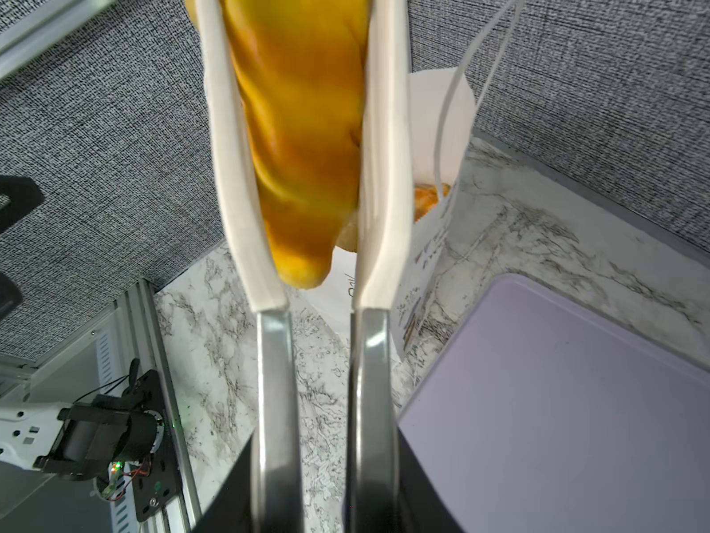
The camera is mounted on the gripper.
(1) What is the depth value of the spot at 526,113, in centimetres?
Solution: Around 52.3 cm.
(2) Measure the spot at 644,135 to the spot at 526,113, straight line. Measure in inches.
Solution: Just about 6.4 in.
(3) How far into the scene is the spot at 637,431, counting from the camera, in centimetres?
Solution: 34.7 cm, roughly.
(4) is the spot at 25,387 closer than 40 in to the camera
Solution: Yes
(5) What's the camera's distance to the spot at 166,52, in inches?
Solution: That's 16.9 in.
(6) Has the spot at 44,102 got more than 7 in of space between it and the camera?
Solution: Yes
